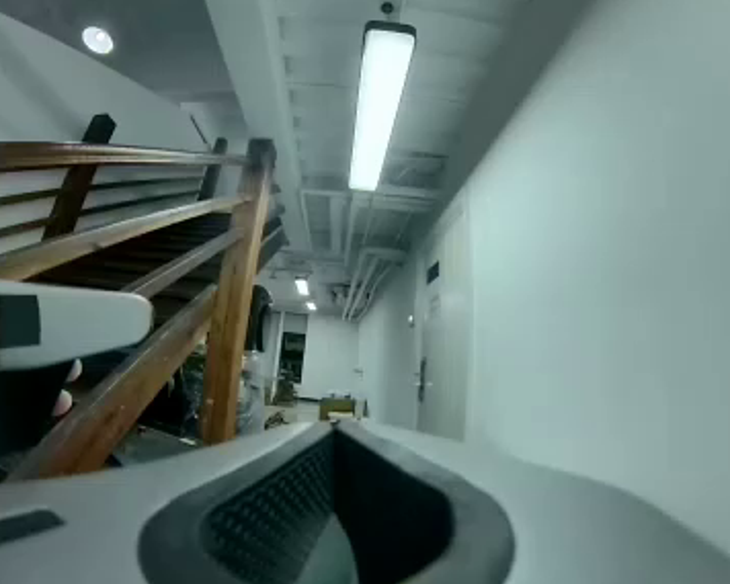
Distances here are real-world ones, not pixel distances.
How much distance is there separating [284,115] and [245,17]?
551mm

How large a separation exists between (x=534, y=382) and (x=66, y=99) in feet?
10.028

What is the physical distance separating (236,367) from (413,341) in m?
1.382

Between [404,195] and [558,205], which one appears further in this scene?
[404,195]

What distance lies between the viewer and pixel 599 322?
691mm

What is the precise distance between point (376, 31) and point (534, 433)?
4.525 feet

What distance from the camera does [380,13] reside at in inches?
38.85

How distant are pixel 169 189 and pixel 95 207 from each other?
0.918m

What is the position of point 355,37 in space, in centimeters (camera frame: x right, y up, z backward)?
(-2.1, 108.4, -110.1)

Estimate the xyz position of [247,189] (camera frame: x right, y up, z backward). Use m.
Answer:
(-0.579, 0.507, -1.424)

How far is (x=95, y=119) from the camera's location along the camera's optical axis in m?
1.442

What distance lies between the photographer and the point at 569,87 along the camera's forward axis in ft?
2.427

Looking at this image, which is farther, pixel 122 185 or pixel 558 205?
pixel 122 185

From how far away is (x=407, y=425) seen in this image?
7.605 feet

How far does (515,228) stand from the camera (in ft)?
3.563

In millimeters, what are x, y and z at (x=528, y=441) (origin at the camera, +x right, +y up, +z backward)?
(537, -490, -925)

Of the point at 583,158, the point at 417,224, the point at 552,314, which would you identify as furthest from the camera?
the point at 417,224

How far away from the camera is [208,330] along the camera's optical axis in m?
1.291

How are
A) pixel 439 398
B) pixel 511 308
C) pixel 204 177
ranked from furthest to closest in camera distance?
pixel 204 177 > pixel 439 398 > pixel 511 308

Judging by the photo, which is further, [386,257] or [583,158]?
[386,257]

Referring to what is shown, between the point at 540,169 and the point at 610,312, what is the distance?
52.6 centimetres

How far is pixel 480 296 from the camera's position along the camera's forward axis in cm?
134.1

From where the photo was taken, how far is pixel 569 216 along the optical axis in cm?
80.5
